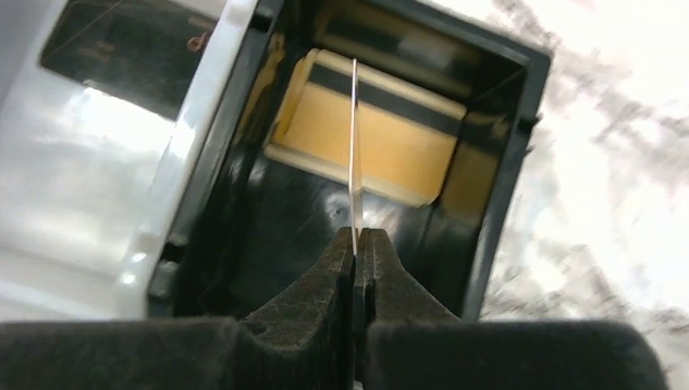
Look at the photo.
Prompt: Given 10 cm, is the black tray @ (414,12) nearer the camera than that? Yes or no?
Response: No

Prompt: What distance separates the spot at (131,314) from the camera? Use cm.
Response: 20 cm

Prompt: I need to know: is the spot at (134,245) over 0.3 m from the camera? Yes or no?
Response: No

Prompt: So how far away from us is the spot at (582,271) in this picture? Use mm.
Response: 268 mm

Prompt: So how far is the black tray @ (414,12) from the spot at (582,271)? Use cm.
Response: 18 cm

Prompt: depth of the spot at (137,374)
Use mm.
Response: 33 mm

